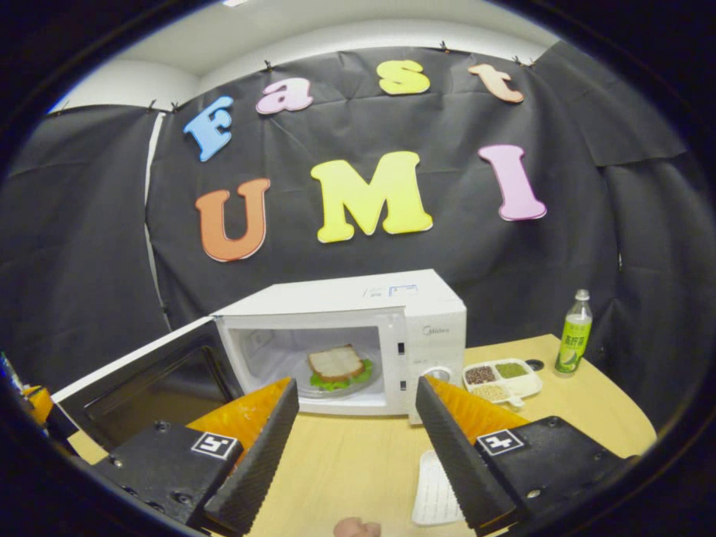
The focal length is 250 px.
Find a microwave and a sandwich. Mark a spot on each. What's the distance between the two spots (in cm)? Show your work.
Microwave: at (390, 316), depth ≈ 34.9 cm
Sandwich: at (339, 366), depth ≈ 49.8 cm
Difference across the image ≈ 16.7 cm
Depth difference = 49.8 − 34.9 = 14.9 cm
Straight-line distance = √(difference across the image² + depth difference²) = √(16.7² + 14.9²) = 22.4 cm
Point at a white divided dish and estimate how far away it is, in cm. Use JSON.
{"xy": [500, 390], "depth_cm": 39.0}
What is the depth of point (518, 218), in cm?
60.1
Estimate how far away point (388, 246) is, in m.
0.737
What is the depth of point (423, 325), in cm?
31.4
